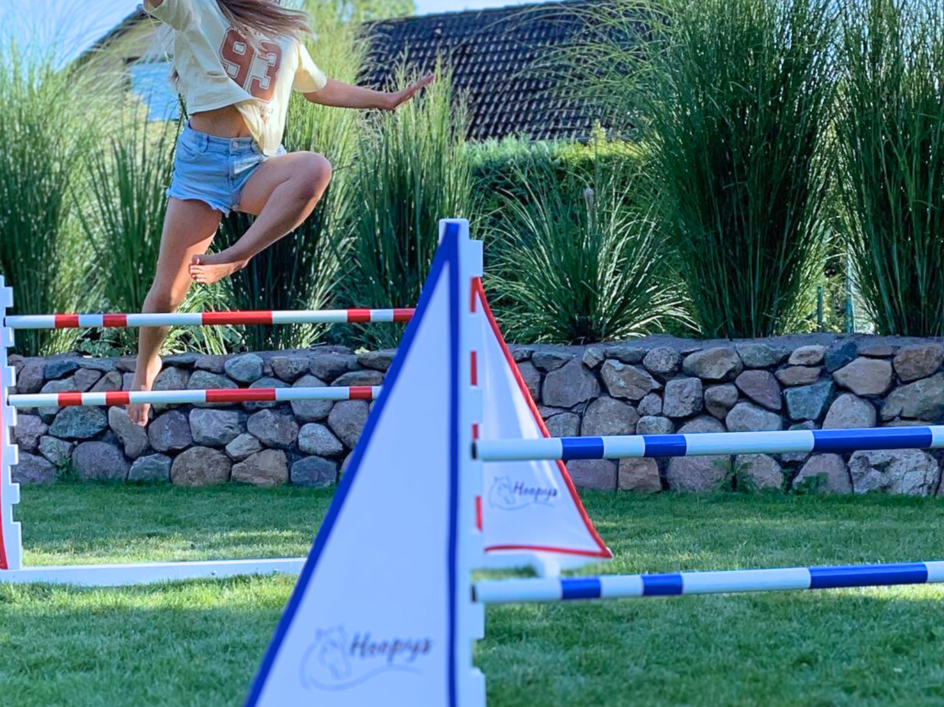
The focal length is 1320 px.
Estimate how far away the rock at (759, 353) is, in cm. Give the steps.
Opposite edges: (738, 355), (787, 355)
True size ≈ 21.4 cm
Size in pixels = 787 - 738 = 49 px
Depth = focal length * true size / size in pixels = 1320 * 21.4 / 49 = 576.5 cm
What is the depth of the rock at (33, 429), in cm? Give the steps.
Opposite edges: (32, 414), (32, 452)
True size ≈ 20.0 cm
Size in pixels = 452 - 414 = 38 px
Depth = focal length * true size / size in pixels = 1320 * 20.0 / 38 = 694.7 cm
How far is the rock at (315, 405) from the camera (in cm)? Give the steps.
Opposite edges: (310, 373), (310, 421)
True size ≈ 23.8 cm
Size in pixels = 421 - 373 = 48 px
Depth = focal length * true size / size in pixels = 1320 * 23.8 / 48 = 654.5 cm
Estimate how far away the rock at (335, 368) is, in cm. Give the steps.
Opposite edges: (309, 368), (357, 365)
True size ≈ 23.7 cm
Size in pixels = sqrt((357 - 309)^2 + (368 - 365)^2) = 48 px
Depth = focal length * true size / size in pixels = 1320 * 23.7 / 48 = 651.8 cm
